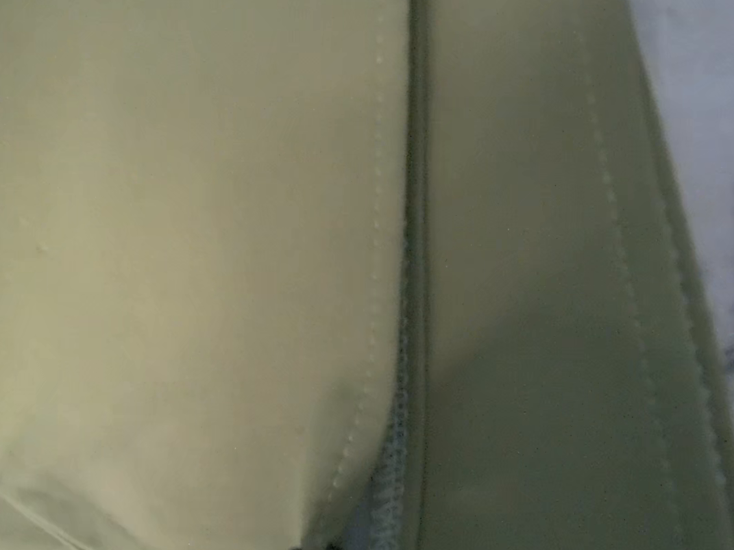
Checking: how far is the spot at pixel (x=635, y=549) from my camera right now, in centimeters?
8.6 centimeters.

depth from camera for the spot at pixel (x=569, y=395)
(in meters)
0.088 meters.

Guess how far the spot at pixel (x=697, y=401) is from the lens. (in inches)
3.3 inches.

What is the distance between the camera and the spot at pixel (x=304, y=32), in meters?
0.092 meters.

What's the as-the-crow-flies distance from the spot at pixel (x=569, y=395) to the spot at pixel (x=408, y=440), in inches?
1.2 inches.

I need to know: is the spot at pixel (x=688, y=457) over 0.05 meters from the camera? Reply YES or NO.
YES.

